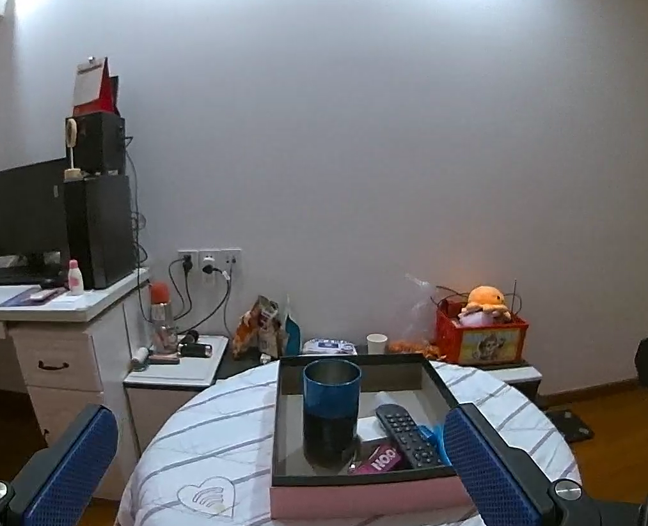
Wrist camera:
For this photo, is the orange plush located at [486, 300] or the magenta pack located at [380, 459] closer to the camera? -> the magenta pack
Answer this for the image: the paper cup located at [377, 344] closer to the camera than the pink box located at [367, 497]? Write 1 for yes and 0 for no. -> 0
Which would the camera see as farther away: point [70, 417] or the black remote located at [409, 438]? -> point [70, 417]
